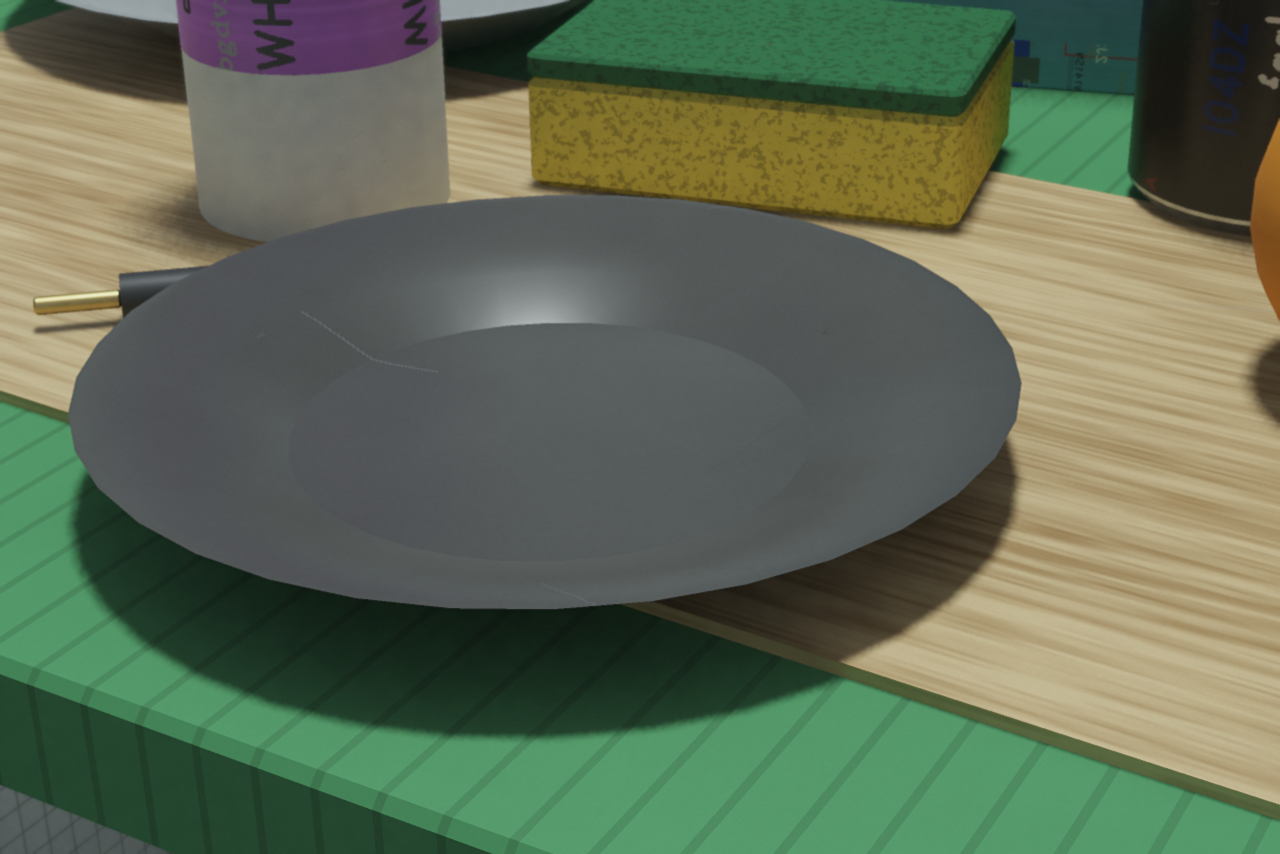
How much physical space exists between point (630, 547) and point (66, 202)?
222 mm

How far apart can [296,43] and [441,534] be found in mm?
153

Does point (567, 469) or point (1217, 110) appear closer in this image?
point (567, 469)

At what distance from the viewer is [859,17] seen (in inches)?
21.03

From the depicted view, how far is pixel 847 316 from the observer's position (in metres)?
0.43

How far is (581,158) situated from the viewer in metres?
0.52

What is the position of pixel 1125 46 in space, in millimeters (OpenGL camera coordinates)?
(131, 102, -584)

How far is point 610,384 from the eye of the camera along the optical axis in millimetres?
418

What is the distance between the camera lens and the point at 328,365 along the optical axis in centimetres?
42.4

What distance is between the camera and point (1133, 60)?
1.918ft

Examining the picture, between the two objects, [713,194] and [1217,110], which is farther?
[713,194]

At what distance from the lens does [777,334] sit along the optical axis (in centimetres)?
43.0

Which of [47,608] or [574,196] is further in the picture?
[574,196]

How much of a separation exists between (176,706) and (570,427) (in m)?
0.10

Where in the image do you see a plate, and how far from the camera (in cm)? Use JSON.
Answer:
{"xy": [544, 402], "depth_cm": 41.2}

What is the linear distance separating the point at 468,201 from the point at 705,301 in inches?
2.41

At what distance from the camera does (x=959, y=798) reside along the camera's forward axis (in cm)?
31.1

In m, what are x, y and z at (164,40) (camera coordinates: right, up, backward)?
(-0.140, 0.114, -0.639)
